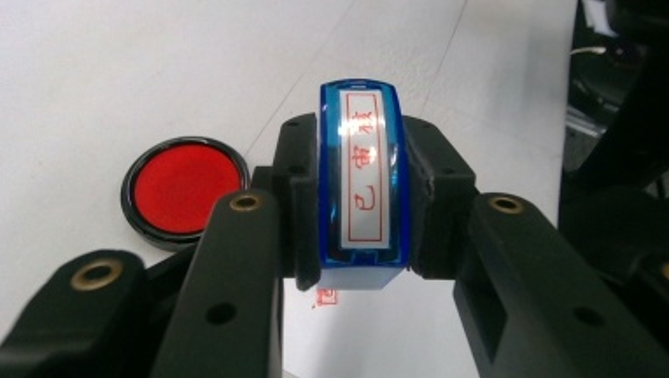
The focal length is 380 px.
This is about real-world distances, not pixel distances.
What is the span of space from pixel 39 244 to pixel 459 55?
1.056 ft

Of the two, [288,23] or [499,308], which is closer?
[499,308]

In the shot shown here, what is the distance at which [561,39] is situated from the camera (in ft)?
1.17

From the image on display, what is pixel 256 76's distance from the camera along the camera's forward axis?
0.27 meters

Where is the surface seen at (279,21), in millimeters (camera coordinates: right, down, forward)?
(-45, -137, 309)

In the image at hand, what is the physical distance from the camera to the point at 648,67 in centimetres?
31.1

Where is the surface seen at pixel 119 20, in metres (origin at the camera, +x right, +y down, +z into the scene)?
(-0.163, -0.128, 0.282)

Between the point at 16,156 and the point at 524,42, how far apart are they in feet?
1.30

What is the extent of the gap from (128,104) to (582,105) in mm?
756

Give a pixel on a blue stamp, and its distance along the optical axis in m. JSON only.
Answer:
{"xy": [359, 188], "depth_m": 0.093}

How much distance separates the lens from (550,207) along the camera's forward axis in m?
0.25

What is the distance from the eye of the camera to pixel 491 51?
33.2 centimetres

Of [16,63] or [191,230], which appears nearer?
[191,230]

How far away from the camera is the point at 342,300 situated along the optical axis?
20.0cm

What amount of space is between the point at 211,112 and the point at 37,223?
0.376ft

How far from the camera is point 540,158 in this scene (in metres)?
0.28

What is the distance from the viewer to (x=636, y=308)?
0.06 meters

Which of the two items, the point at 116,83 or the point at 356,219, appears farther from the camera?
the point at 116,83

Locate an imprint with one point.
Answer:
(326, 296)
